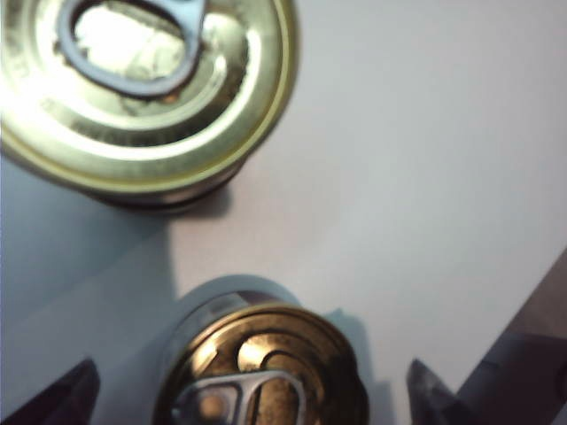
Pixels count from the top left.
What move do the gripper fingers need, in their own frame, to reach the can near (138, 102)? Move the gripper 0.6in left, 2.5in up and 0.0in back.
